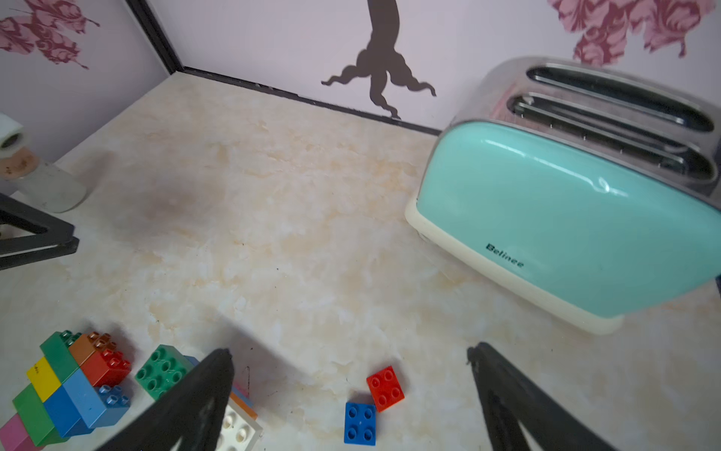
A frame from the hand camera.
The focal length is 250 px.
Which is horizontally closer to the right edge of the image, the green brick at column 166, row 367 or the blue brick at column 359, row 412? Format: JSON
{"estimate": "the blue brick"}
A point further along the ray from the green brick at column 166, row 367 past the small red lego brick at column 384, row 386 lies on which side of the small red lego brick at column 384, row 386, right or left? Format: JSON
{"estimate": "right"}
